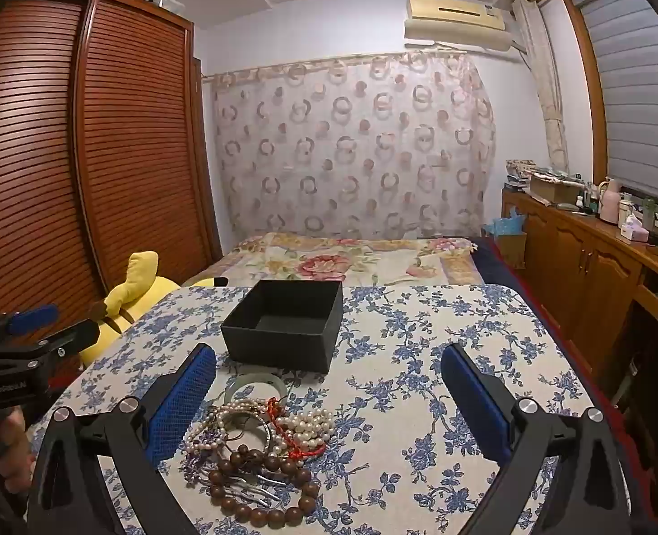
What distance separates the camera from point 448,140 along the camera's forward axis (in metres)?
1.839

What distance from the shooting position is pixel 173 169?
112.0 cm

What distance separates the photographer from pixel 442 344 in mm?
326

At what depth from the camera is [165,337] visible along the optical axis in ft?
1.252

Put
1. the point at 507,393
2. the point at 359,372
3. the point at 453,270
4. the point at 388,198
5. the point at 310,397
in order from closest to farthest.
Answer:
1. the point at 507,393
2. the point at 310,397
3. the point at 359,372
4. the point at 453,270
5. the point at 388,198

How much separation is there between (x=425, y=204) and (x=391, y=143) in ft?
1.783

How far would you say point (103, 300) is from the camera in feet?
1.771

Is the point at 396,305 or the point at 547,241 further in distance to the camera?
the point at 547,241

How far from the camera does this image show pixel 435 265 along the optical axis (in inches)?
47.41

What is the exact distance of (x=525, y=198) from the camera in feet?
5.100

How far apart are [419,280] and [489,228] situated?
1.066 meters

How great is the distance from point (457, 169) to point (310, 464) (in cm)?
219.5

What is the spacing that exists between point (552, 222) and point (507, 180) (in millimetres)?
789

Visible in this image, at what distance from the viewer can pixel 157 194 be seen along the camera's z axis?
1028mm

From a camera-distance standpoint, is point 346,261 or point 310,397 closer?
point 310,397

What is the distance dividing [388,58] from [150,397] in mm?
2375

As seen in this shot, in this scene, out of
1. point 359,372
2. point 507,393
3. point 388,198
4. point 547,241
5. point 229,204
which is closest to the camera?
point 507,393

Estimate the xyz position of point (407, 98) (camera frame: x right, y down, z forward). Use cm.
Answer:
(59.9, -129.6, 178.8)

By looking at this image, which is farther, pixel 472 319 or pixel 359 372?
pixel 472 319

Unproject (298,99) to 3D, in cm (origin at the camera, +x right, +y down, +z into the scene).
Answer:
(-24.1, -133.9, 191.6)

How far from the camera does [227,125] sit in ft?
6.732

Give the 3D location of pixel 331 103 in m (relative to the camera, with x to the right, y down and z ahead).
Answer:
(0.023, -1.274, 1.900)

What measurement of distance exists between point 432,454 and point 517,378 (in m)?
0.143
